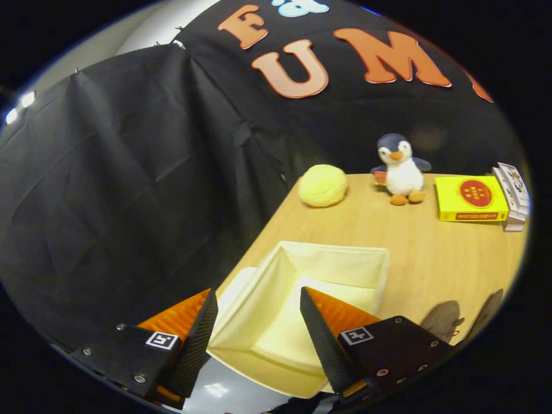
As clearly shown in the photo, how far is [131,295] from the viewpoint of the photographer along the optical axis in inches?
20.74

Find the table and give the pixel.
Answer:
[433, 252]

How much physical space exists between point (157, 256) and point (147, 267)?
0.244ft

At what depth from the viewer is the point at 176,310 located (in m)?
0.092

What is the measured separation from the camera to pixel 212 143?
0.899 meters

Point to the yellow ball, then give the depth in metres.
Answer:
[322, 186], 0.564 metres

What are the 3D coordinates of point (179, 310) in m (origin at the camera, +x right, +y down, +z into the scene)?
(-0.060, 0.076, 0.092)

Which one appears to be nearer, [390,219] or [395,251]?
[395,251]

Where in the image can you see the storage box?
(285,317)

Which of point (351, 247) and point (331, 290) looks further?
point (331, 290)

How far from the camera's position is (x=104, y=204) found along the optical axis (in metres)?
0.496

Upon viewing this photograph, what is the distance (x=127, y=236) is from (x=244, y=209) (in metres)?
0.661

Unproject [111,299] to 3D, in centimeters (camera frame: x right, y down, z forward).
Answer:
(-65.3, 43.2, 44.9)

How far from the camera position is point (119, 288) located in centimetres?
49.3

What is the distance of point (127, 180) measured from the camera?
57.3cm

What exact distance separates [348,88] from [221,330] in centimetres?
87.6

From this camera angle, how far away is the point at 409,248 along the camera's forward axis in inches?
14.18

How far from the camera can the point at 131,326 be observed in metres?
0.054

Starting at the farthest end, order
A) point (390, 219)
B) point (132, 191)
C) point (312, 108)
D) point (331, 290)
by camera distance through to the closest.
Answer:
point (312, 108) > point (132, 191) > point (390, 219) > point (331, 290)

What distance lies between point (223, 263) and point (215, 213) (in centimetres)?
30.8
